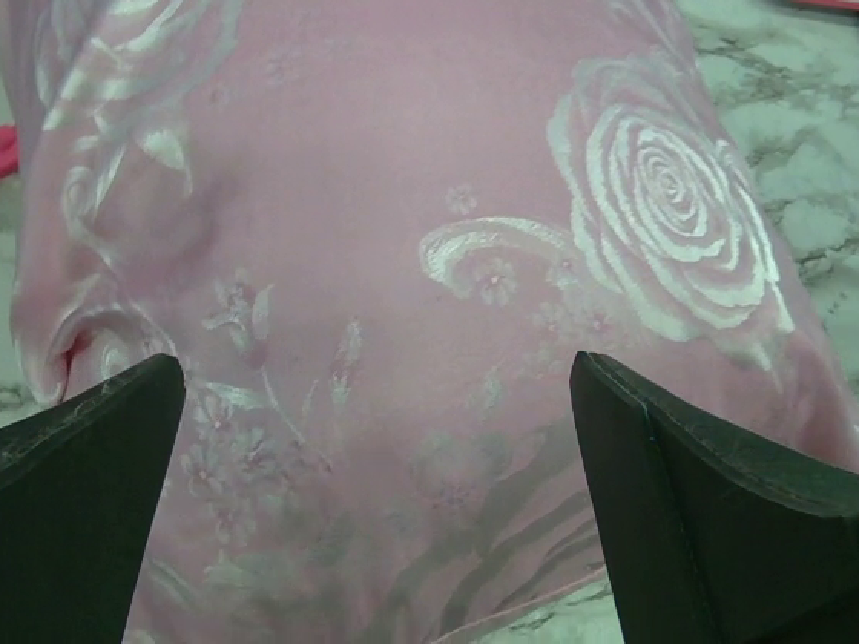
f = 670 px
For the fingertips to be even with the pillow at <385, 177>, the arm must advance 9 cm.
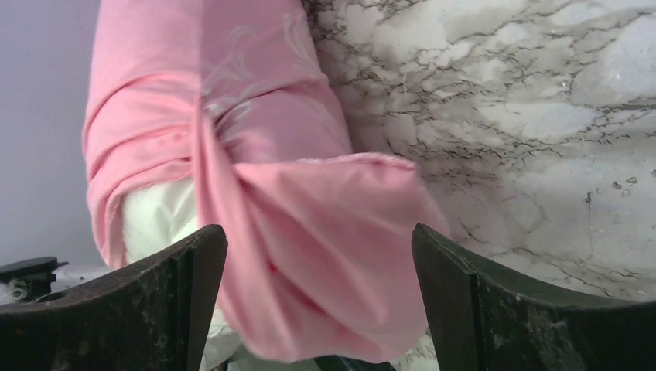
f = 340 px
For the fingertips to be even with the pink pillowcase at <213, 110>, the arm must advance 9 cm.
